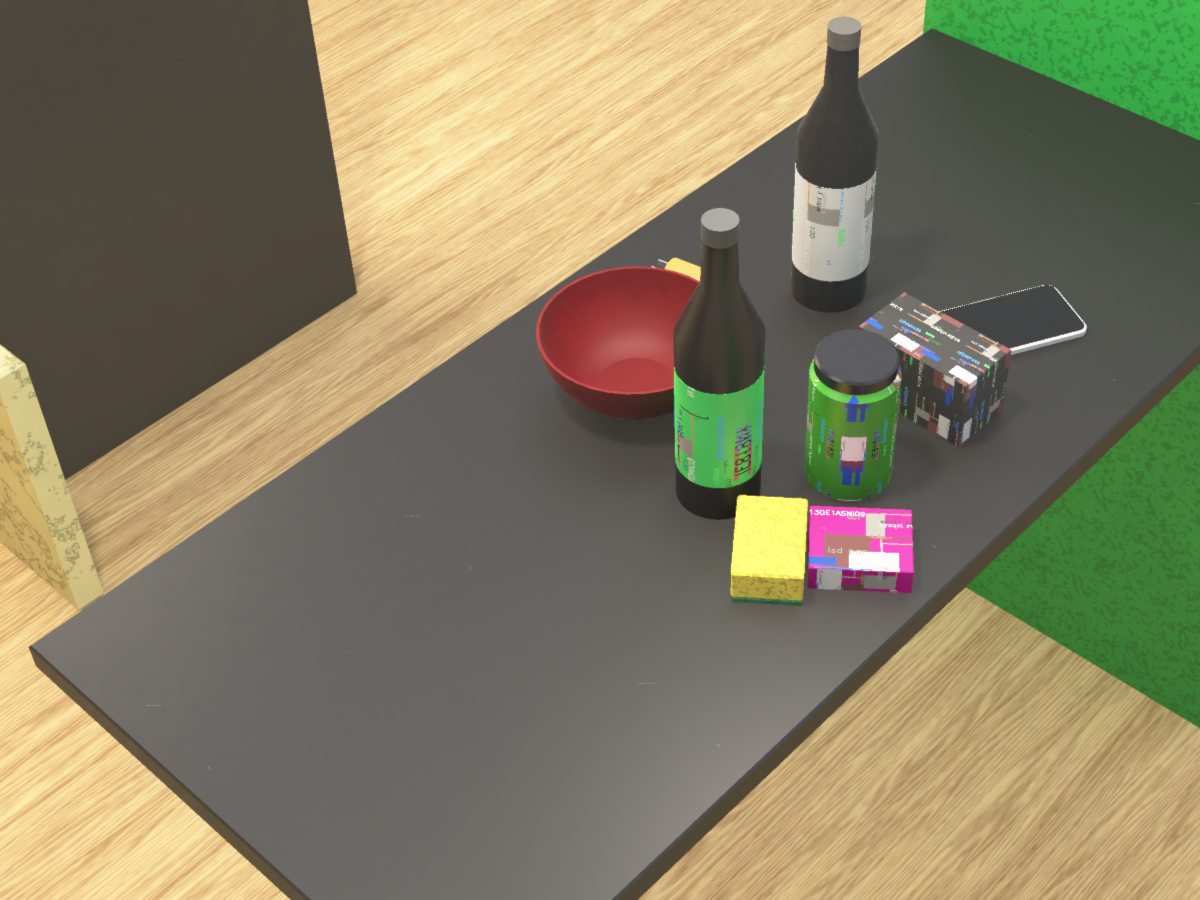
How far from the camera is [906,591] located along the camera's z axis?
5.103 feet

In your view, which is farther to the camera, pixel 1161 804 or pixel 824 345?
pixel 1161 804

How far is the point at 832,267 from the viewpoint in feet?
5.852

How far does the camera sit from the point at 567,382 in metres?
1.665

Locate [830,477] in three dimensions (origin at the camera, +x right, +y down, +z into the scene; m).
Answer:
(0.202, 0.024, 1.616)

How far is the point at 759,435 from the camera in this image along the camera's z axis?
1585 mm

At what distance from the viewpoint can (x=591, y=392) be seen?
165.3cm

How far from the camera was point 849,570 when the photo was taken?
5.065ft

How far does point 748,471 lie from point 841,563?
0.118 meters

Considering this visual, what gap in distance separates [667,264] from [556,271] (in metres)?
1.468

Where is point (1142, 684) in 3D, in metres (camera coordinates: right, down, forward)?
(0.754, 0.326, 2.562)

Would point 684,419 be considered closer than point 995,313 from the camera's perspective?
Yes

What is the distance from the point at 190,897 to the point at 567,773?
1134 mm

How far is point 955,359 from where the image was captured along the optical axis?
1.652 m

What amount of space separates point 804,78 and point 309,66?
3.875 ft

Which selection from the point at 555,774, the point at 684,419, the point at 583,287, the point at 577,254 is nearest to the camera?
the point at 555,774

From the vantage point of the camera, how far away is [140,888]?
2.410 meters
